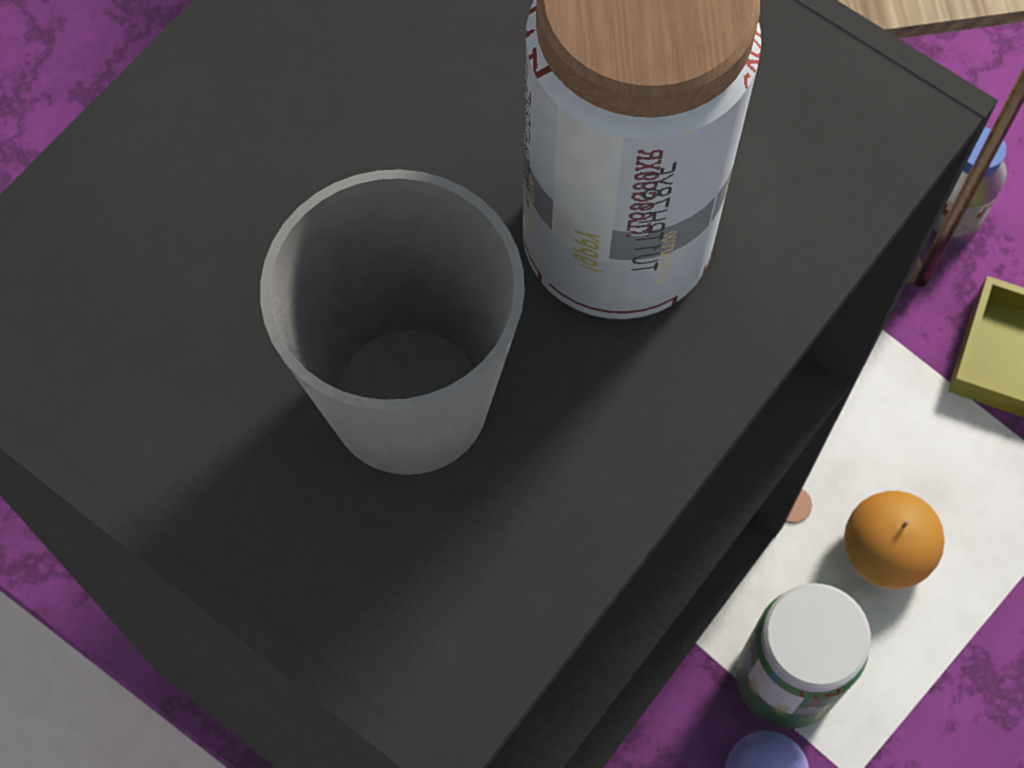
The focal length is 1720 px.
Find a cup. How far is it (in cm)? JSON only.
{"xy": [395, 313], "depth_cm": 57.6}
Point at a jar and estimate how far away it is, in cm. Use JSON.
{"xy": [803, 655], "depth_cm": 96.8}
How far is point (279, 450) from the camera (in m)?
0.574
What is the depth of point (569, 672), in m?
0.810
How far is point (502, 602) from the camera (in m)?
0.555
